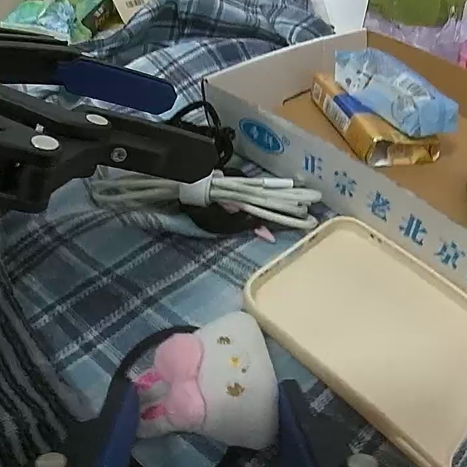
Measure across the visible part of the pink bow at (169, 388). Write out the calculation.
True size ≈ 2.6 cm
Endpoints: (168, 338), (170, 424)
Size in the image = √((170 - 168)² + (424 - 338)²) = 86 px
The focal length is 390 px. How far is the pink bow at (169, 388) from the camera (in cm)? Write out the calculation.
Distance from the camera = focal length × true size / size in the image = 390 × 2.6 / 86 = 11.8 cm
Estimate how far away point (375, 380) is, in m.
0.128
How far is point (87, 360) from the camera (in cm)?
14.5
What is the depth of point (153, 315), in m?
0.156
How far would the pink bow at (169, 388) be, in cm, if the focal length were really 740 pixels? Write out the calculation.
Distance from the camera = focal length × true size / size in the image = 740 × 2.6 / 86 = 22.4 cm
